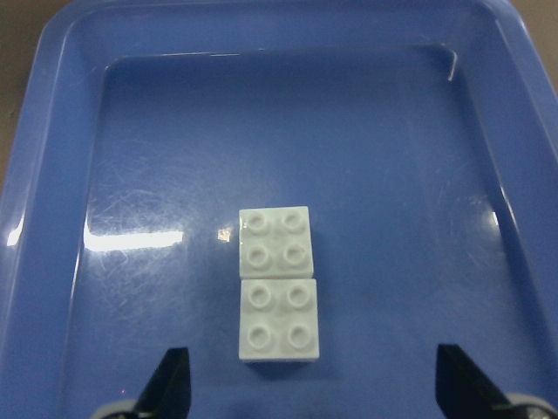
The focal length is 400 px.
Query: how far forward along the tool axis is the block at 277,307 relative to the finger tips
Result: 0.4 inches.
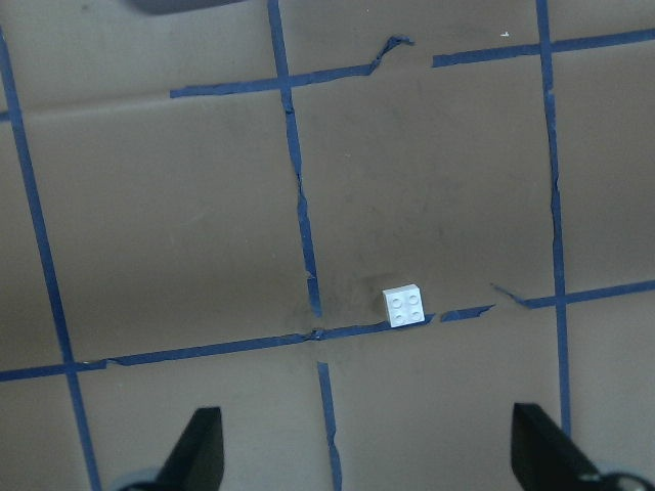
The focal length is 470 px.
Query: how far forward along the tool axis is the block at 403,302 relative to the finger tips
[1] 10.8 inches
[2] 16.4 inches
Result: 1
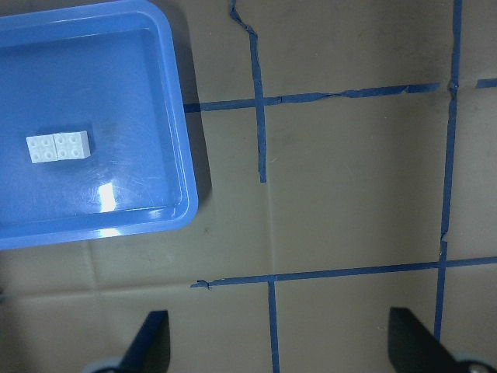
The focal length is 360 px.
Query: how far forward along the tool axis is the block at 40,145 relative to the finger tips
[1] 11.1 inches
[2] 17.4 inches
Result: 1
